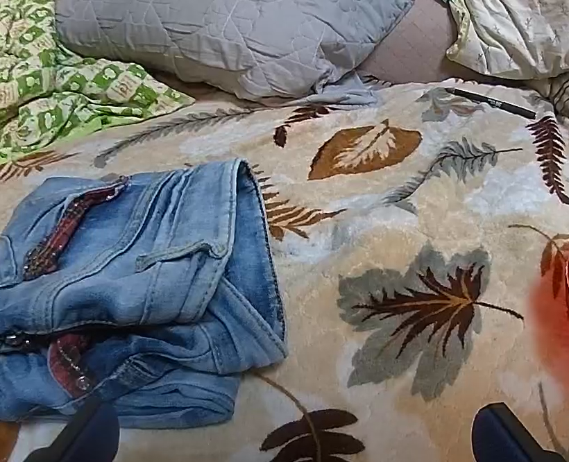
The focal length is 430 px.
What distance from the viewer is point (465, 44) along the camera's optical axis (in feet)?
2.142

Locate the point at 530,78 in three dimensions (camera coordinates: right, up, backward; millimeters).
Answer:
(439, 289, -646)

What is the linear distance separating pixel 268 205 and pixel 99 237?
18.1 centimetres

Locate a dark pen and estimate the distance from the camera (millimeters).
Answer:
[493, 102], 608 millimeters

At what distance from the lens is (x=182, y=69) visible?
0.612m

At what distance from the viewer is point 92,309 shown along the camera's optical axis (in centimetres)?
20.4

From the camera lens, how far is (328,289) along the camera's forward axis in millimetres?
304

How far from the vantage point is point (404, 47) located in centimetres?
68.8

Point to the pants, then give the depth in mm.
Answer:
[125,295], 208 mm

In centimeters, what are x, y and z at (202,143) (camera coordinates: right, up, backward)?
(-10.2, 11.1, -52.5)

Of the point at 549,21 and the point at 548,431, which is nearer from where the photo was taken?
the point at 548,431

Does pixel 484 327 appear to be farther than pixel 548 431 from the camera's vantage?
Yes

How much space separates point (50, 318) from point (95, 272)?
4.2cm

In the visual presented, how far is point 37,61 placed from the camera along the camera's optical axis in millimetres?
565

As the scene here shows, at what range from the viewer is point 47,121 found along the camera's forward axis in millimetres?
561

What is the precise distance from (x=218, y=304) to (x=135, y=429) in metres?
0.094

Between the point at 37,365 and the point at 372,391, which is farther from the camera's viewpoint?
the point at 372,391

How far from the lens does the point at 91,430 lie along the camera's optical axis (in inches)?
3.44

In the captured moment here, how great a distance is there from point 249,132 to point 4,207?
1.073 ft
